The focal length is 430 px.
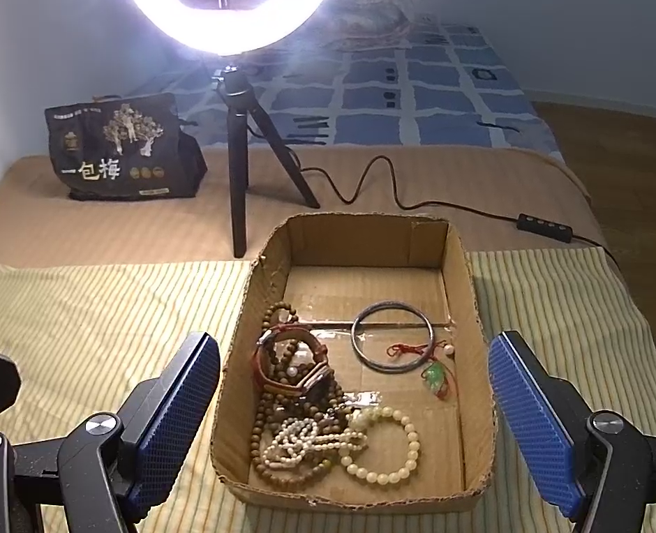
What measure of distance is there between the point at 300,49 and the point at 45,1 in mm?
701

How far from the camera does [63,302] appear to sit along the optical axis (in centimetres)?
42.2

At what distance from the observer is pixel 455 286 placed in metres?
0.37

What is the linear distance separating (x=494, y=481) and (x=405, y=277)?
0.21 meters

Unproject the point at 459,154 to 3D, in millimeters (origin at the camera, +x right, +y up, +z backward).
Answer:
(193, 163, -596)

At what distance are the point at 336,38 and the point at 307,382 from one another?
1024 millimetres

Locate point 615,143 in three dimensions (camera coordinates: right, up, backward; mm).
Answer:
(1046, 427, -1266)

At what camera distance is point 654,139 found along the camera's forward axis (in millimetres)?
1285

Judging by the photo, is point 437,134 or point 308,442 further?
point 437,134

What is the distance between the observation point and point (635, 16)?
1167 mm

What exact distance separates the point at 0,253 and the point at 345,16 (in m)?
0.98

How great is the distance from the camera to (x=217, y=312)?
40.6 cm

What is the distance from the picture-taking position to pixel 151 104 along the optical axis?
48.1cm

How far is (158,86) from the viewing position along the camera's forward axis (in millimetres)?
992

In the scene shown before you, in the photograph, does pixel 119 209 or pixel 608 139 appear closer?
pixel 119 209

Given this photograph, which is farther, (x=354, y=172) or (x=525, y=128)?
(x=525, y=128)

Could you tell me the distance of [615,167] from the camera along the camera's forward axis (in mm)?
1151
